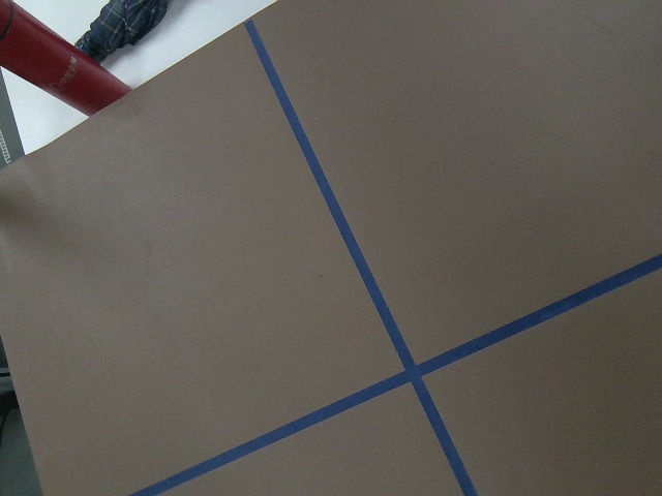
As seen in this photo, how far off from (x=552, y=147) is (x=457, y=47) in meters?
0.13

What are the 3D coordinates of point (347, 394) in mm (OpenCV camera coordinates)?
(14, 126, 422)

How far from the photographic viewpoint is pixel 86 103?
1.878ft

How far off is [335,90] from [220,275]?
21.3 cm

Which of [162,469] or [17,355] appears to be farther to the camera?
[17,355]

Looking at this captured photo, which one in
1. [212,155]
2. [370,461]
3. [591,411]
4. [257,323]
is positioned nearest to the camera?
[591,411]

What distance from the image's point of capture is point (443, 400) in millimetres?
402

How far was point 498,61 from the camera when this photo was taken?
17.13 inches

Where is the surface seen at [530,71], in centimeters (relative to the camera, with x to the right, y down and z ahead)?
(17.6, -15.9, 42.7)

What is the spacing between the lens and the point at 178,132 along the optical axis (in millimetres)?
509

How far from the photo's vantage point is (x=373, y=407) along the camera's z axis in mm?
415

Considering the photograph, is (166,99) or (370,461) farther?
(166,99)

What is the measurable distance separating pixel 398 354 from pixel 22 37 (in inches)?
18.94

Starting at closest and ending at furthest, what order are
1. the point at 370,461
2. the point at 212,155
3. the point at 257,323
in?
the point at 370,461 → the point at 257,323 → the point at 212,155

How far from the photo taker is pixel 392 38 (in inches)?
18.29

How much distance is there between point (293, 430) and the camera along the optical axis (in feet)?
1.41

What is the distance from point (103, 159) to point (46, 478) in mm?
337

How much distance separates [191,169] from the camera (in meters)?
0.50

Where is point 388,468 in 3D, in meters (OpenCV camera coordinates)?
(0.048, 0.183, 0.404)

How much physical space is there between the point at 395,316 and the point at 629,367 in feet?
0.60

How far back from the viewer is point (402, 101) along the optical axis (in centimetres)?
45.2

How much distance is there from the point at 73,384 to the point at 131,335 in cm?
8.2
